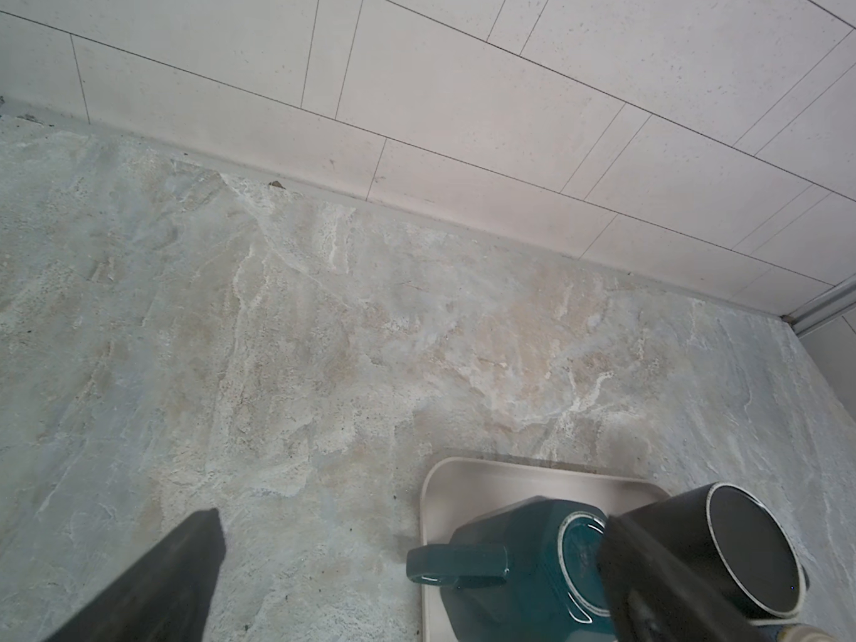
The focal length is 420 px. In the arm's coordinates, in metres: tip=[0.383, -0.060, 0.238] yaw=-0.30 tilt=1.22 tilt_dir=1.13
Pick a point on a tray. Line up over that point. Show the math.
Tray: at (470, 489)
Spot straight below the gripper: (276, 635)
Error right in the image ~ 0.137 m
Error up in the image ~ 0.091 m
Image right, in the arm's axes = (cos(yaw), sin(yaw)) = (cos(-0.30), sin(-0.30)) = (0.955, -0.296)
Image up, in the arm's axes = (-sin(yaw), cos(yaw)) = (0.296, 0.955)
Move = error right * image right + error up * image up = 0.137 * (0.955, -0.296) + 0.091 * (0.296, 0.955) = (0.158, 0.046) m
Goal = tip + move = (0.383, -0.060) + (0.158, 0.046) = (0.541, -0.014) m
Distance to move = sqrt(0.158**2 + 0.046**2) = 0.165 m
Already lined up (within 0.02 m)? 0.165 >= 0.02, so no
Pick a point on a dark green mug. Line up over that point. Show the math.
Dark green mug: at (512, 572)
Spot straight below the gripper: (276, 635)
Error right in the image ~ 0.114 m
Error up in the image ~ 0.022 m
Image right, in the arm's axes = (cos(yaw), sin(yaw)) = (cos(-0.30), sin(-0.30)) = (0.955, -0.296)
Image up, in the arm's axes = (-sin(yaw), cos(yaw)) = (0.296, 0.955)
Move = error right * image right + error up * image up = 0.114 * (0.955, -0.296) + 0.022 * (0.296, 0.955) = (0.115, -0.013) m
Goal = tip + move = (0.383, -0.060) + (0.115, -0.013) = (0.498, -0.073) m
Distance to move = sqrt(0.115**2 + (-0.013)**2) = 0.116 m
Already lined up (within 0.02 m)? 0.116 >= 0.02, so no
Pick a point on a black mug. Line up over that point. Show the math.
Black mug: at (717, 528)
Spot straight below the gripper: (276, 635)
Error right in the image ~ 0.282 m
Error up in the image ~ 0.053 m
Image right, in the arm's axes = (cos(yaw), sin(yaw)) = (cos(-0.30), sin(-0.30)) = (0.955, -0.296)
Image up, in the arm's axes = (-sin(yaw), cos(yaw)) = (0.296, 0.955)
Move = error right * image right + error up * image up = 0.282 * (0.955, -0.296) + 0.053 * (0.296, 0.955) = (0.285, -0.033) m
Goal = tip + move = (0.383, -0.060) + (0.285, -0.033) = (0.668, -0.093) m
Distance to move = sqrt(0.285**2 + (-0.033)**2) = 0.287 m
Already lined up (within 0.02 m)? 0.287 >= 0.02, so no
